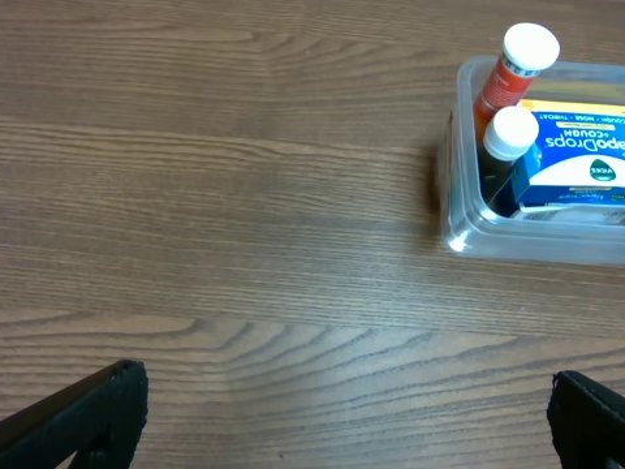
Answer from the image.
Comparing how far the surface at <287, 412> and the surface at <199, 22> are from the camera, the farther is the surface at <199, 22>.
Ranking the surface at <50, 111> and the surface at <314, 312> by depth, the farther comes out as the surface at <50, 111>.
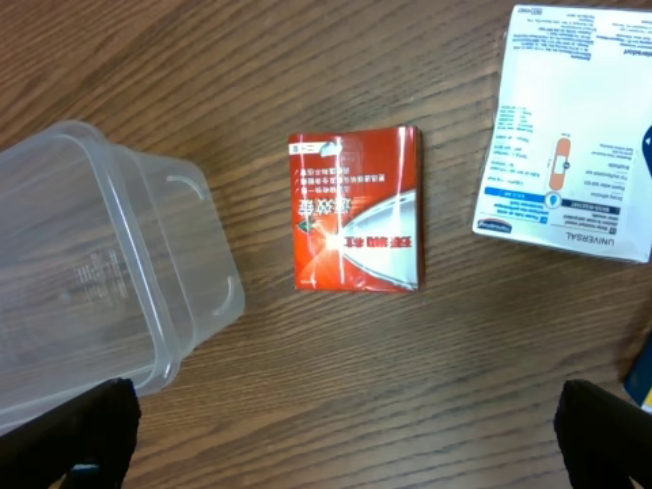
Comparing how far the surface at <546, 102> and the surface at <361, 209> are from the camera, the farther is the surface at <361, 209>.
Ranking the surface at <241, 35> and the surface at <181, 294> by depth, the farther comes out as the surface at <241, 35>.
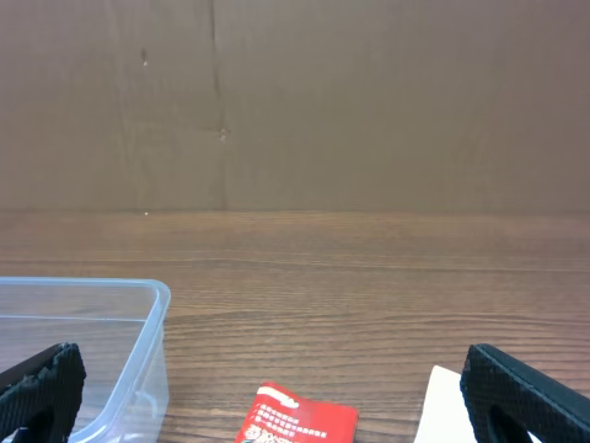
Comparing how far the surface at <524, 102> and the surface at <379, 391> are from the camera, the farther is the surface at <524, 102>.
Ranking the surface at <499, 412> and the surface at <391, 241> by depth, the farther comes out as the surface at <391, 241>.
